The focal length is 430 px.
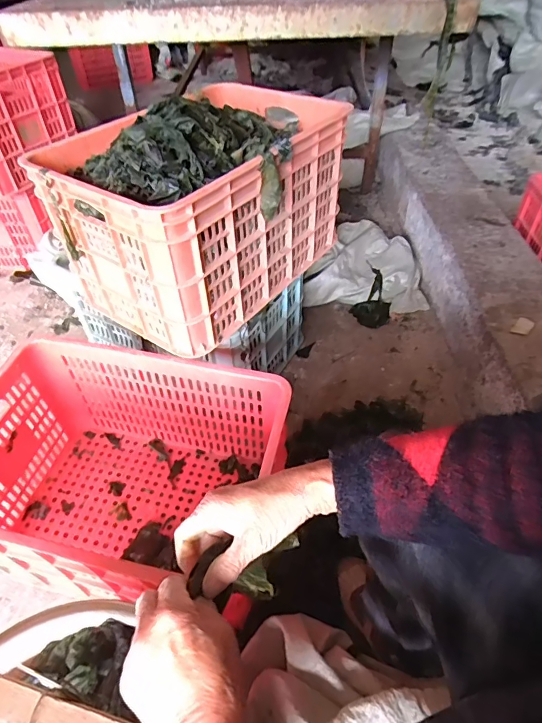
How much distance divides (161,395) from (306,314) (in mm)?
553

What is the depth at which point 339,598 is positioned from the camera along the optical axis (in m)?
0.74

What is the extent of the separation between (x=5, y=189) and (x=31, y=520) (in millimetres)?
905

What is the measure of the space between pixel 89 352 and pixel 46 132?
82.6cm

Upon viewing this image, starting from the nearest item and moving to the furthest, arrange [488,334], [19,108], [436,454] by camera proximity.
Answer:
[436,454], [488,334], [19,108]

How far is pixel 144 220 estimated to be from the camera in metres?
0.59

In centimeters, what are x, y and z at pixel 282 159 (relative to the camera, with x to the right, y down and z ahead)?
(1.8, -32.8, 70.5)

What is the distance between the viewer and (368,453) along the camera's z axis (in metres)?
0.37

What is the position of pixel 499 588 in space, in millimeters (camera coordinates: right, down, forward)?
(192, 191, 366)

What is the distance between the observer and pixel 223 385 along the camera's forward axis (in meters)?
0.78

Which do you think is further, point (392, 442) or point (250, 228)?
point (250, 228)

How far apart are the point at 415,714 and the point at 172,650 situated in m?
0.38

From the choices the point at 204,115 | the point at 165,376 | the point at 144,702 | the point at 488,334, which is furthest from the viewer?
the point at 488,334

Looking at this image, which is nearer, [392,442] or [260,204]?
[392,442]

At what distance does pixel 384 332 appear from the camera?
46.58 inches

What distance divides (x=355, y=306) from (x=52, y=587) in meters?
0.97

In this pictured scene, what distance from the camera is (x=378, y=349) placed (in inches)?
44.90

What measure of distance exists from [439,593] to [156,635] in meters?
0.25

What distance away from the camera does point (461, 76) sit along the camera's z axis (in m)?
2.28

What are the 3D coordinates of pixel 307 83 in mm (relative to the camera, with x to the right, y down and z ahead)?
(192, -1454, 2272)

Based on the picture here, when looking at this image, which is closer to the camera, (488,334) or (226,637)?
(226,637)

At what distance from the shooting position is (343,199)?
1627 mm

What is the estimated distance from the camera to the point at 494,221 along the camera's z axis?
3.844 ft
